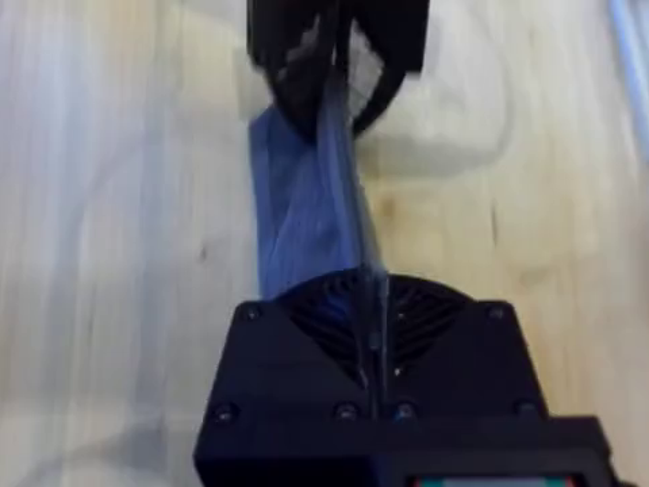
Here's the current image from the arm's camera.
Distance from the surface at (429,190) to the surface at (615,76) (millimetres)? About 223mm, straight-line.
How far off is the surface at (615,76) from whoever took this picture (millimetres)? The camera is 423mm from the surface at (615,76).
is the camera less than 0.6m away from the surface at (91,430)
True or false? True
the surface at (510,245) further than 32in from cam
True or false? False
